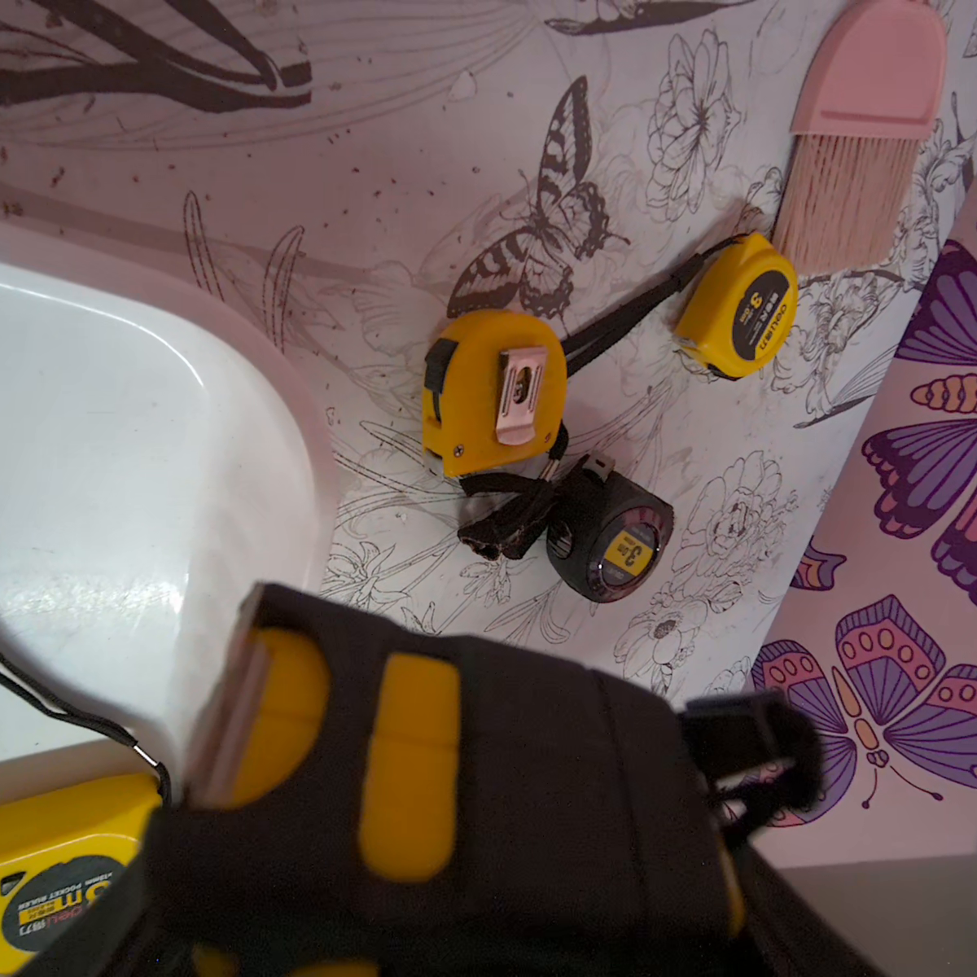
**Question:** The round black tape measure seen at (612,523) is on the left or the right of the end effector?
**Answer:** Right, judging by the image.

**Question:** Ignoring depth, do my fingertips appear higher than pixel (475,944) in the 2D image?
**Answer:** Yep.

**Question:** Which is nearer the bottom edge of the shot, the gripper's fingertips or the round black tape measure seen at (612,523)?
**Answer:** The gripper's fingertips are closer to the bottom edge than the round black tape measure seen at (612,523).

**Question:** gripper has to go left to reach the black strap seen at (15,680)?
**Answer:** yep

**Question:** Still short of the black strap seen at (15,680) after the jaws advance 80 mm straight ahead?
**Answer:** nope

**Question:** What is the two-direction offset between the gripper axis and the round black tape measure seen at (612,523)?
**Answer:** Shift 6.9 cm right and 3.7 cm down.

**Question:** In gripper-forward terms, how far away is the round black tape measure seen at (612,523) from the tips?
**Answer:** Roughly 14.5 cm.

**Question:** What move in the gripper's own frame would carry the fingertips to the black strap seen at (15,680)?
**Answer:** It's 13.8 cm left, 4.2 cm down and 6.5 cm forward.

